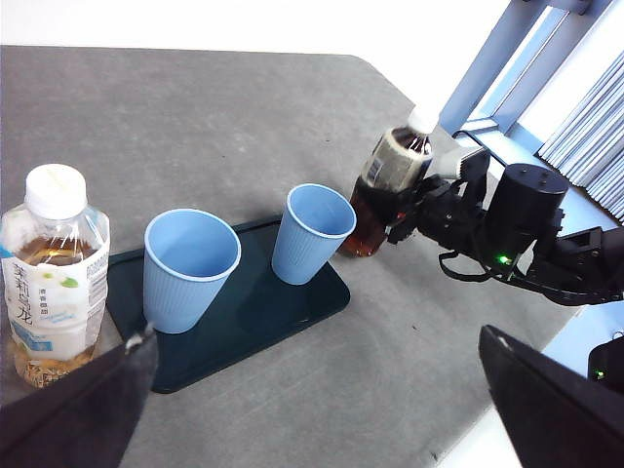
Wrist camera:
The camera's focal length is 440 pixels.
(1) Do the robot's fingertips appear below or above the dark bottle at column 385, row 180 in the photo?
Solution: Below.
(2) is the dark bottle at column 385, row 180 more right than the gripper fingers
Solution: Yes
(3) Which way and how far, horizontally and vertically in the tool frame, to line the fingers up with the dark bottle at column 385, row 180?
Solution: Right by 0.075 meters and down by 0.050 meters.
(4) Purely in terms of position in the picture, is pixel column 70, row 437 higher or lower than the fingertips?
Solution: Lower.
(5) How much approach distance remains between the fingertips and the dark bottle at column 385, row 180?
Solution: Roughly 0.396 meters.
